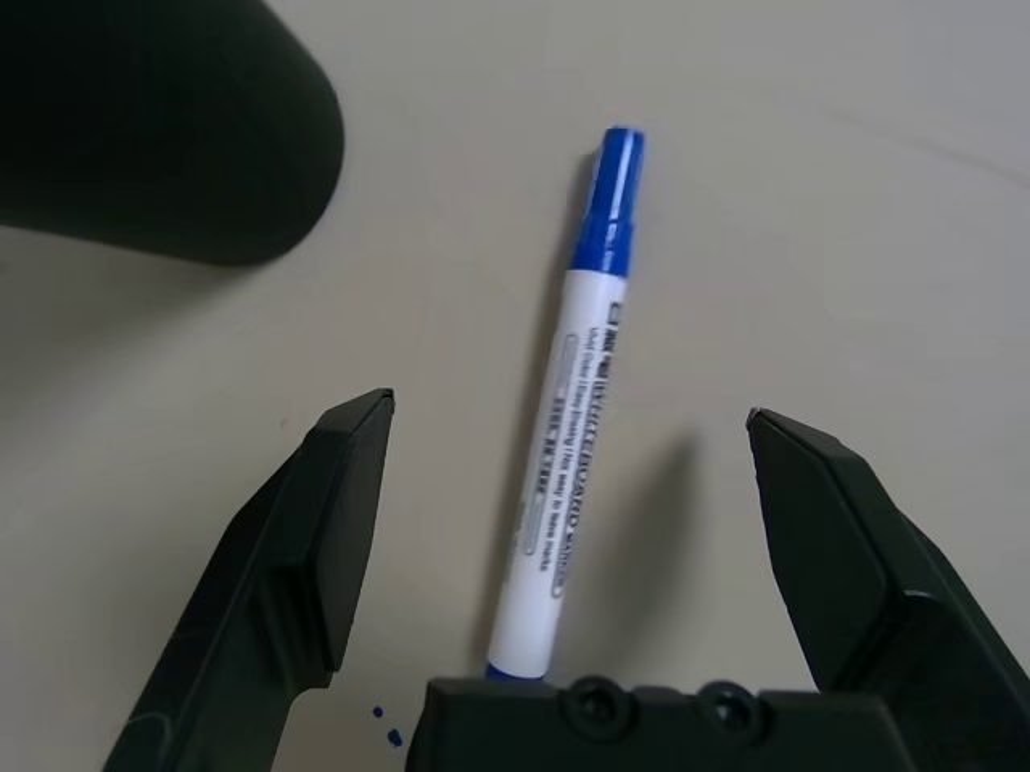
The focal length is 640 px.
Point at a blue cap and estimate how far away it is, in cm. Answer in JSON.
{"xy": [605, 234], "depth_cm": 15.2}
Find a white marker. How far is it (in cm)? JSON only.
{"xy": [596, 280], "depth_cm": 15.3}
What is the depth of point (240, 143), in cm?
13.2
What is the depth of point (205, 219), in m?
0.142
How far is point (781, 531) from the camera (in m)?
0.108
